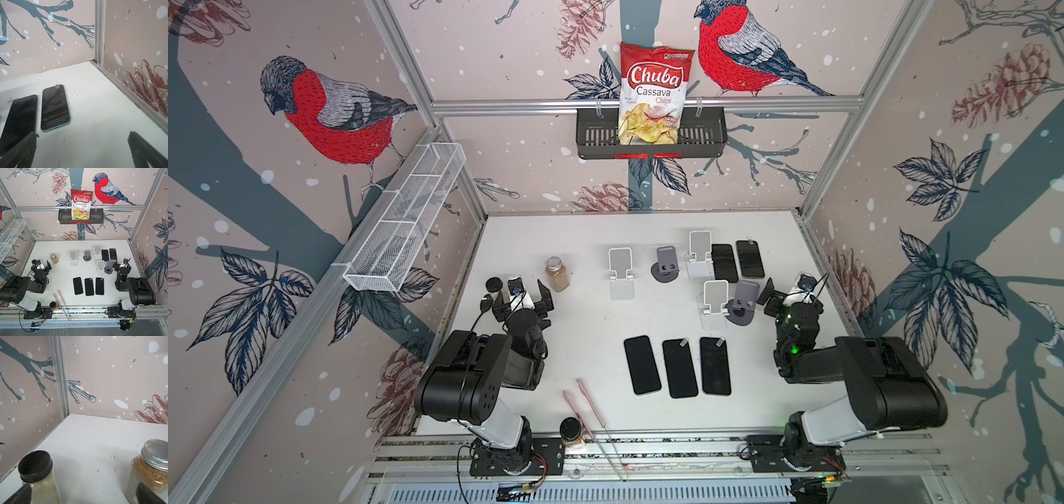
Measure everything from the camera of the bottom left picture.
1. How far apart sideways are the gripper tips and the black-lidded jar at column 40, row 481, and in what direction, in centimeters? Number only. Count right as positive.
-5.4
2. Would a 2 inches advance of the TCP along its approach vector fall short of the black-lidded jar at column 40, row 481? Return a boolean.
false
